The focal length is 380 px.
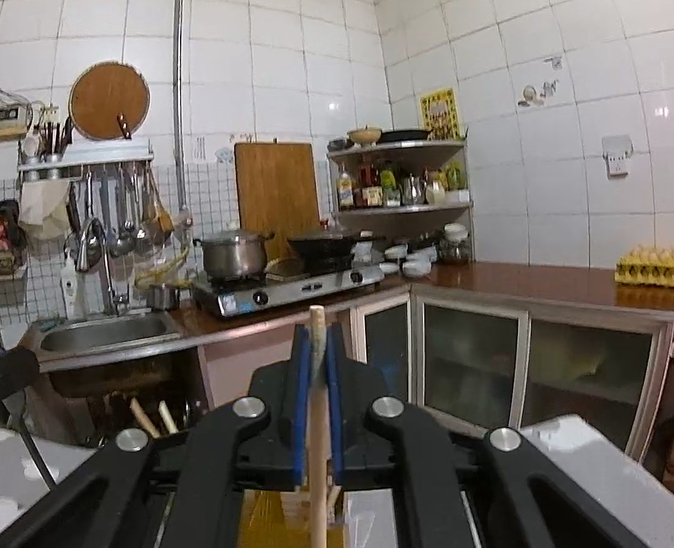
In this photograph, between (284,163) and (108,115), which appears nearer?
(108,115)

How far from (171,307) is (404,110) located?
5.659 ft

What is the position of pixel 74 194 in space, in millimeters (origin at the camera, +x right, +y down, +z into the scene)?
(-1035, -290, 1221)

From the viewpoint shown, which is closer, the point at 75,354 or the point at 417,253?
the point at 75,354

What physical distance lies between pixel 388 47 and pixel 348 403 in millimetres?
2530

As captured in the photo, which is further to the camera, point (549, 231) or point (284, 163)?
point (284, 163)

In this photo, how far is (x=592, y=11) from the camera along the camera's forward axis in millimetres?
1090

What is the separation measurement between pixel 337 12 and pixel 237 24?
719 millimetres

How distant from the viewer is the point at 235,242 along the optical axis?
4.318ft

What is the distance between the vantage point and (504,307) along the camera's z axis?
123.4cm

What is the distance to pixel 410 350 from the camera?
5.326 feet

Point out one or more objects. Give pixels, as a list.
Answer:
- pale wooden stick handle [317, 507]

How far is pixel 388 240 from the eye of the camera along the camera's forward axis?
2.186 meters

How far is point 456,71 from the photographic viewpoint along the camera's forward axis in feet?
5.871

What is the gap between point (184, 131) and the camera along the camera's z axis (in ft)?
4.954

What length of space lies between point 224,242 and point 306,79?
1.115m

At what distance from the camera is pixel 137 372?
1042 millimetres

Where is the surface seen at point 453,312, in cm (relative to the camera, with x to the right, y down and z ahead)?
(45.9, 15.7, 145.1)
